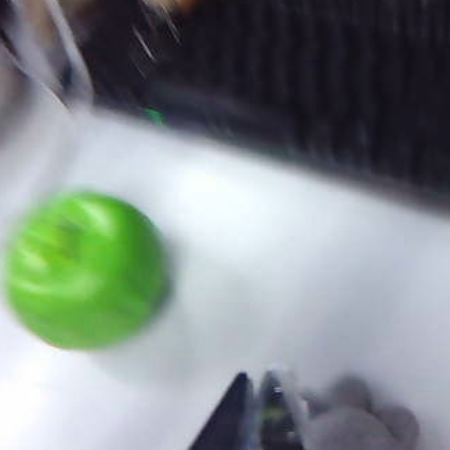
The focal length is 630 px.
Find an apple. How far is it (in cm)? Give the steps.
Pixel: (84, 269)
Edges: (3, 271), (167, 271)
Size in the image = 167 - 3 = 164 px
Real size ≈ 8.1 cm
Distance = focal length · real size / size in the image = 630 · 8.1 / 164 = 31.1 cm
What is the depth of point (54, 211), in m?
0.33
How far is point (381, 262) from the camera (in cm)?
36.5
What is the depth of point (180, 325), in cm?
36.0
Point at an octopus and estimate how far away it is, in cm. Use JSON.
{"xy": [356, 438], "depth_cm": 27.6}
